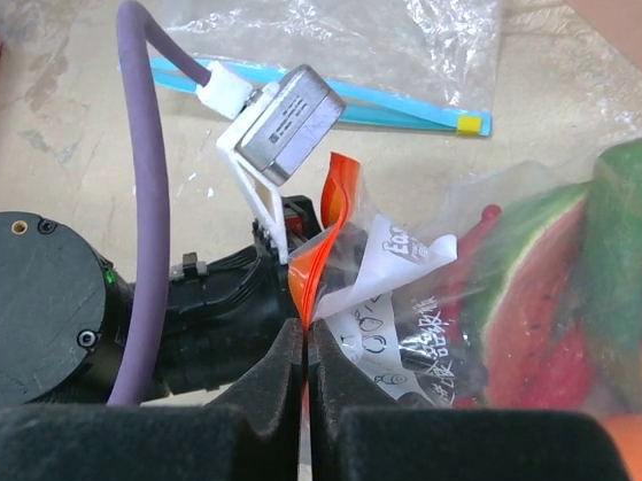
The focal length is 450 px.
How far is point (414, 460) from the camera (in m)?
0.03
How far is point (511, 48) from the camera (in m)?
0.29
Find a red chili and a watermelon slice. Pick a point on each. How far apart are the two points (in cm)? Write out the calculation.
Red chili: at (561, 385), depth: about 23.4 cm
Watermelon slice: at (525, 258), depth: about 23.9 cm
Difference in the image plane: about 6.8 cm
Depth difference = 23.9 - 23.4 = 0.5 cm
Total distance = sqrt(difference in the image plane^2 + depth difference^2) = sqrt(6.8^2 + 0.5^2) = 6.8 cm
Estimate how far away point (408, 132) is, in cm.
30.5
